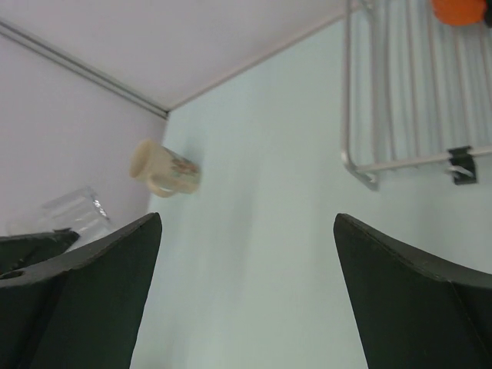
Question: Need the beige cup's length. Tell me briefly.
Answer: Along its longest axis, the beige cup measures 156 mm.

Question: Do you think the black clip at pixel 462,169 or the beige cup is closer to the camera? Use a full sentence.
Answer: Out of the black clip at pixel 462,169 and the beige cup, closest to the camera is the black clip.

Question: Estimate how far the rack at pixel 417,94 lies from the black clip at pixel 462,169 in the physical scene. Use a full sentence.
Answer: The vector from the black clip at pixel 462,169 to the rack at pixel 417,94 has a length of 156 mm.

